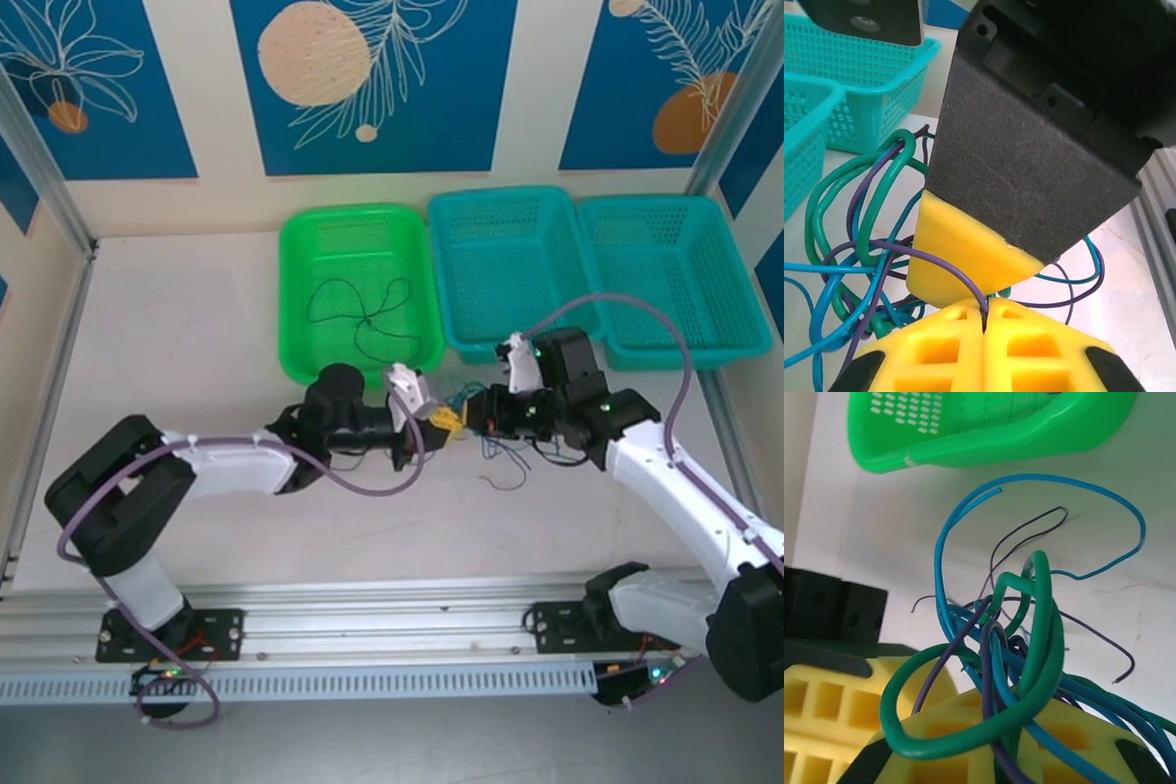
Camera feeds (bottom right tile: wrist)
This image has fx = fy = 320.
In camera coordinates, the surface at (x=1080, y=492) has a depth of 243 millimetres.
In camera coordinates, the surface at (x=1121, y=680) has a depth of 213 millimetres.
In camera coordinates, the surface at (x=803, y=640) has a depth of 105 millimetres.
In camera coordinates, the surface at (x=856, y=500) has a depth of 496 millimetres.
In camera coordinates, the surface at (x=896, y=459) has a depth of 241 millimetres.
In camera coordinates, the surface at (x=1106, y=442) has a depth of 231 millimetres.
